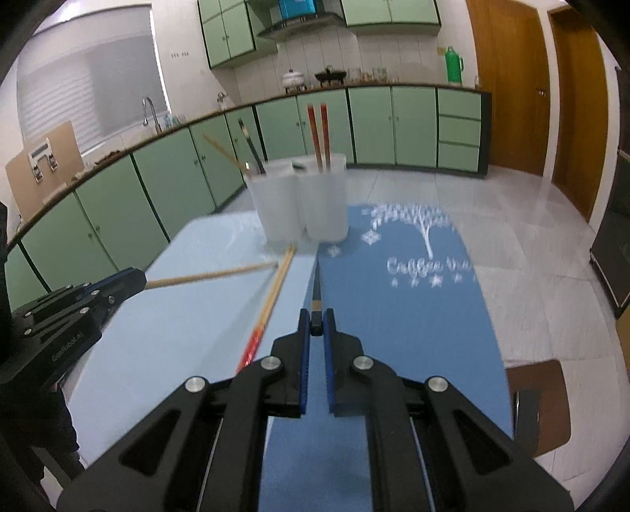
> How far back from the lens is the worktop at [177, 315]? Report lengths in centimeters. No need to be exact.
It's about 31 cm away.
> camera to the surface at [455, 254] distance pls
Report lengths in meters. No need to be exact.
About 0.31 m from the camera.
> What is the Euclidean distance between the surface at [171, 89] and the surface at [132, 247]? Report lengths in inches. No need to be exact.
About 63 in, straight-line.
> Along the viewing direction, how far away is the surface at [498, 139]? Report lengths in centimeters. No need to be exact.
I'd say 171 cm.
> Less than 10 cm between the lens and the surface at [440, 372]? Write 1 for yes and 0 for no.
0
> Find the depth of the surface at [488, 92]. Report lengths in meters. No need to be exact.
About 1.15 m from the camera.
